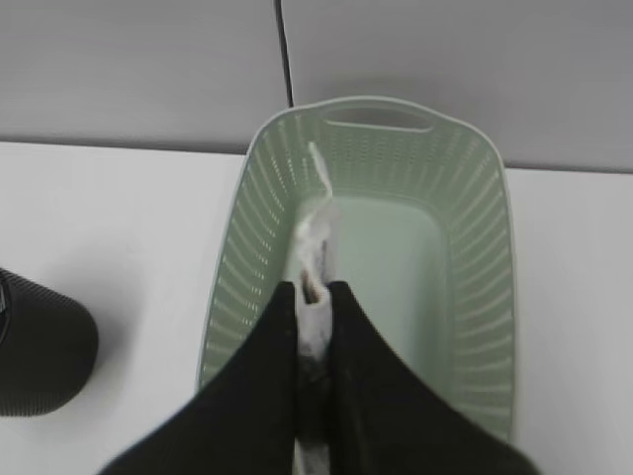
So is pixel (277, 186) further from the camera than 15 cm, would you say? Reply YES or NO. YES
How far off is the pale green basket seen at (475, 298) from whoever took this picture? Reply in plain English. The camera is separated from the pale green basket seen at (475, 298) by 31.6 cm.
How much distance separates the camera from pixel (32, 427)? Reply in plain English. Pixel (32, 427) has a depth from the camera of 30.4 cm.
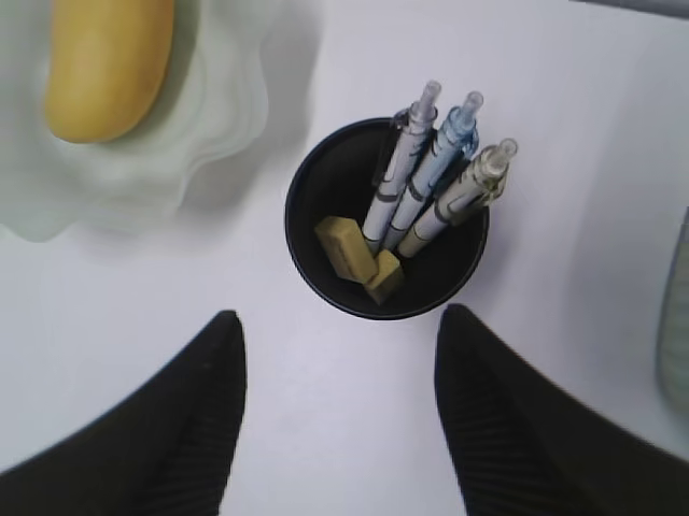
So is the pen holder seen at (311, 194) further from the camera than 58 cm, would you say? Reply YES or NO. NO
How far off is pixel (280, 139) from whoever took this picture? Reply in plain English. The camera is separated from pixel (280, 139) by 32.4 cm.
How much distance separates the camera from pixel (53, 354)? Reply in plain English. Pixel (53, 354) has a depth from the camera of 33.7 cm.
